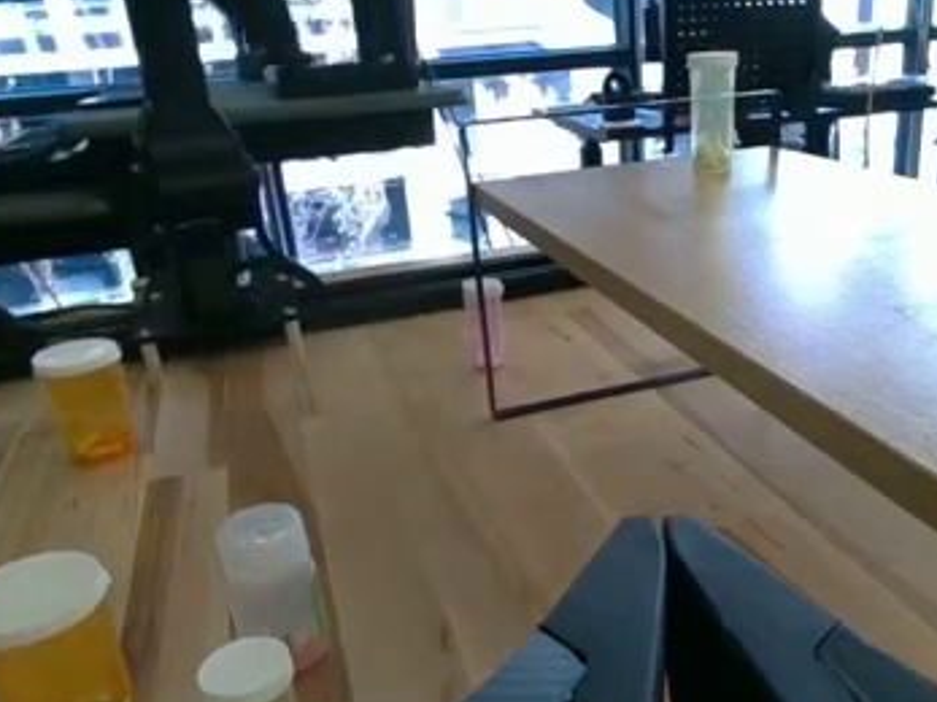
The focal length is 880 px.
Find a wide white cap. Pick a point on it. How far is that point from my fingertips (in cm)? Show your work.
Where the fingertips would meet: pixel (673, 550), depth: about 10.9 cm
Wide white cap: pixel (260, 535), depth: about 32.4 cm
Forward = object depth - fingertip depth = 32.4 - 10.9 = 21.5 cm
Right of the fingertips: about -13.3 cm
Down from the fingertips: about 3.1 cm
Distance = sqrt(forward^2 + right^2 + down^2) = sqrt(21.5^2 + (-13.3)^2 + 3.1^2) = 25.5 cm
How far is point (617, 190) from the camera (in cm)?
45.5
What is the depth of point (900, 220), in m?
0.364
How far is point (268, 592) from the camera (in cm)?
32.6
